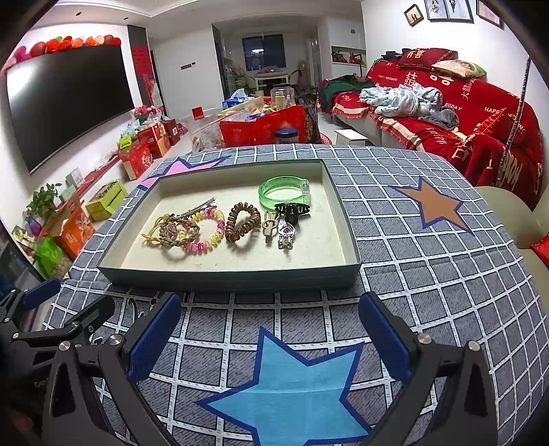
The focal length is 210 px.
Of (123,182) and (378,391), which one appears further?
(123,182)

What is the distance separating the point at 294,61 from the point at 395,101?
4.72 meters

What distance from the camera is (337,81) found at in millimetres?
2125

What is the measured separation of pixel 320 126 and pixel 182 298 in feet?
8.93

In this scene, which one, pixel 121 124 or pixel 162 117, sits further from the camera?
pixel 162 117

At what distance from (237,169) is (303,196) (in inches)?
4.96

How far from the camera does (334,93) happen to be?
2.10 m

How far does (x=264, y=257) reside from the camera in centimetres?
22.2

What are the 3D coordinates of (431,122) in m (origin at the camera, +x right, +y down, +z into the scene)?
(1.088, -0.751, 0.947)

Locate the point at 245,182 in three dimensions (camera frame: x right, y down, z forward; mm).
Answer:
(-38, -86, 338)

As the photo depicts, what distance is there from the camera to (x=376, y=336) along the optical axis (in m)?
0.08

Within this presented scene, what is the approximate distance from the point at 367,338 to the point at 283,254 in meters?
0.12

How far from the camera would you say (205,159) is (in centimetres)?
46.0

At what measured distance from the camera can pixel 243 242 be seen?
9.47 inches

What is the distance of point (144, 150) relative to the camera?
196.3 cm

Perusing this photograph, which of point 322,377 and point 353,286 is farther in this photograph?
point 353,286

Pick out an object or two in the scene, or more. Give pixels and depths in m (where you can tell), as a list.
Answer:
- shallow grey tray (233, 276): 0.176 m
- blue star (285, 388): 0.128 m
- green bangle (283, 192)
- silver hair clip (201, 208): 0.290 m
- pink-and-yellow beaded bracelet (206, 230)
- checked tabletop (429, 274): 0.178 m

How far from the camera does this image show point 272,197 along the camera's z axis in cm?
30.1
